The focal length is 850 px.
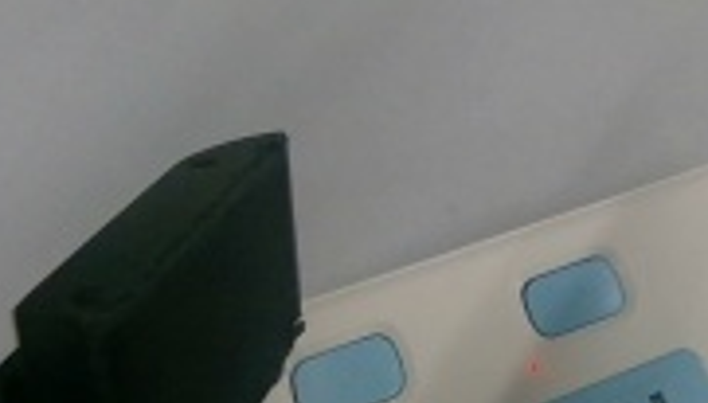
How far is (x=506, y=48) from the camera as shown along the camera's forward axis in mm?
207

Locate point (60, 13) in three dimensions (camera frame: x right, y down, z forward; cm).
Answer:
(-6.7, -4.5, 21.6)

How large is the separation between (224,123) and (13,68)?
0.162ft

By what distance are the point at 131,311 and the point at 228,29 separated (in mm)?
150

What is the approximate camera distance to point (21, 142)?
0.672 ft

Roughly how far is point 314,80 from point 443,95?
3.1cm

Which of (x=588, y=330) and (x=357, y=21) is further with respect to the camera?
(x=357, y=21)

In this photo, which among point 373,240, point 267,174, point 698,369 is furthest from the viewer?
point 373,240

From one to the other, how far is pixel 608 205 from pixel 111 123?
4.45 inches

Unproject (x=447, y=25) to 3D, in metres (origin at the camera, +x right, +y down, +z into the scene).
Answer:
(0.024, -0.044, 0.210)

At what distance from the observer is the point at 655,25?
207mm

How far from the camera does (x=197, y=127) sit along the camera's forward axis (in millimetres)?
204

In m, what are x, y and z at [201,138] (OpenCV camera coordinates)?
(-0.033, -0.015, 0.203)

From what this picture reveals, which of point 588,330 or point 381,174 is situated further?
point 381,174

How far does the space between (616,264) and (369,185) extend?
0.204 feet

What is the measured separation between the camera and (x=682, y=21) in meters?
0.21

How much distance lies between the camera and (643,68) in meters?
0.20

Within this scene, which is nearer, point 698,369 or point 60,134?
point 698,369

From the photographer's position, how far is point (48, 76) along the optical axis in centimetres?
21.0

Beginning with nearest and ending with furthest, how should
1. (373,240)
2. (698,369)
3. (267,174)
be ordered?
(267,174)
(698,369)
(373,240)

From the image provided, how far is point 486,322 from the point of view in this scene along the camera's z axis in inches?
6.09

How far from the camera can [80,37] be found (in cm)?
21.4
